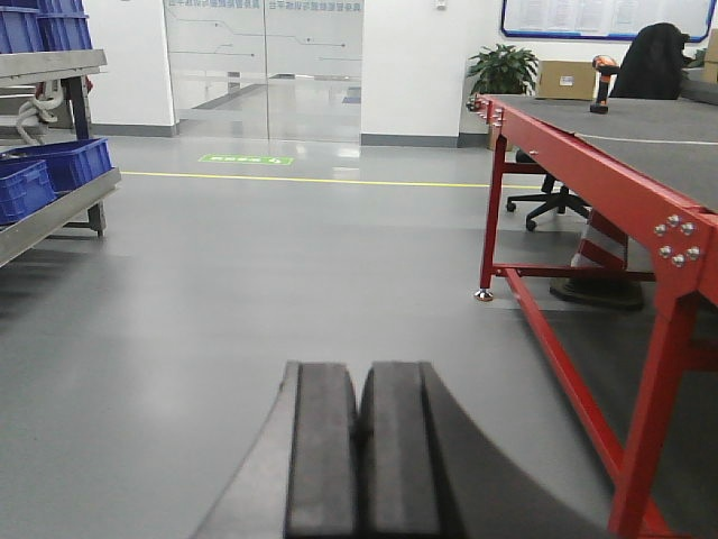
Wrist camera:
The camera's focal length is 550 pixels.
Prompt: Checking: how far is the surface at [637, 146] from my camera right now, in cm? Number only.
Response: 130.8

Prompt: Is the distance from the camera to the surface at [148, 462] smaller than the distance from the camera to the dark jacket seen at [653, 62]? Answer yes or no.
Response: yes

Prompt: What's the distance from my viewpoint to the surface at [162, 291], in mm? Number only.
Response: 2240

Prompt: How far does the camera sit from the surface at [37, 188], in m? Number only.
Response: 2.098

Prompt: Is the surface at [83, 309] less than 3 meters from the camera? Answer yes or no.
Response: yes

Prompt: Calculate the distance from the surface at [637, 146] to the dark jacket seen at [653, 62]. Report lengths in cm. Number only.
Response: 178.7

